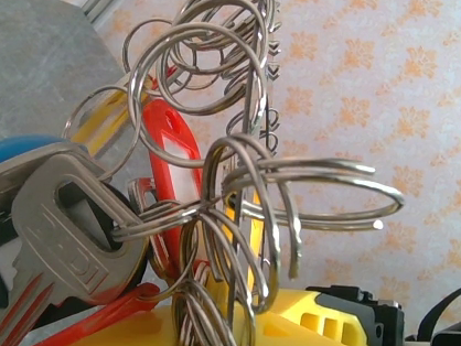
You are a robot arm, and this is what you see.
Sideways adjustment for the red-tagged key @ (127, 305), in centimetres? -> left: 1.7 cm
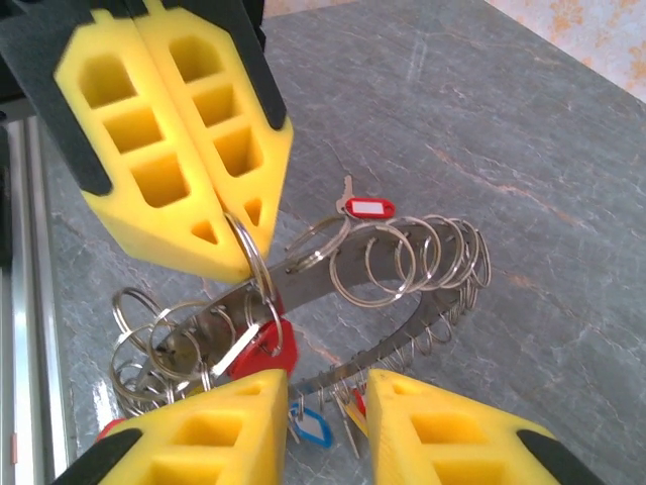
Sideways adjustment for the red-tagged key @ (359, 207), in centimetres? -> right: 3.1 cm
